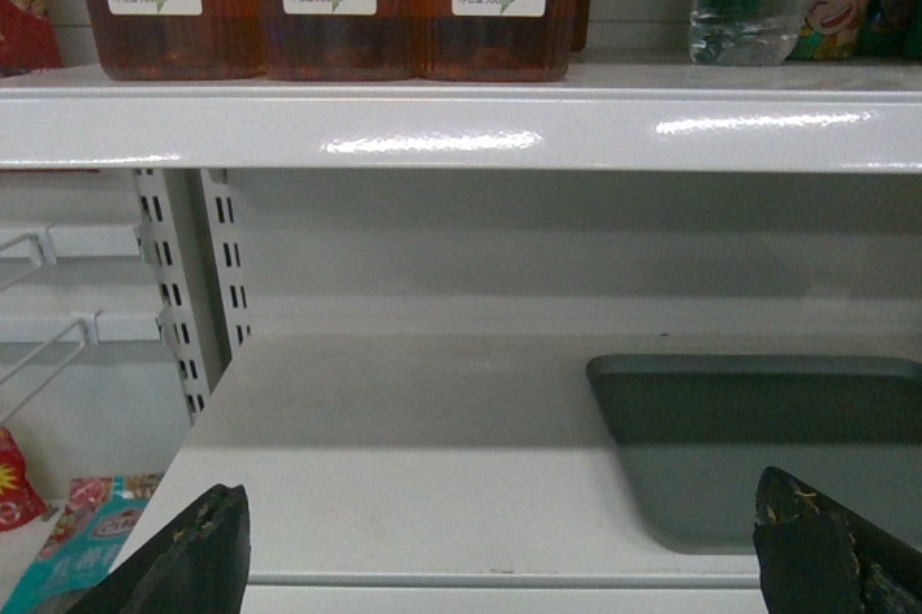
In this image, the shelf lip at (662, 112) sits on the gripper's right.
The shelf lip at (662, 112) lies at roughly 26.1 centimeters from the camera.
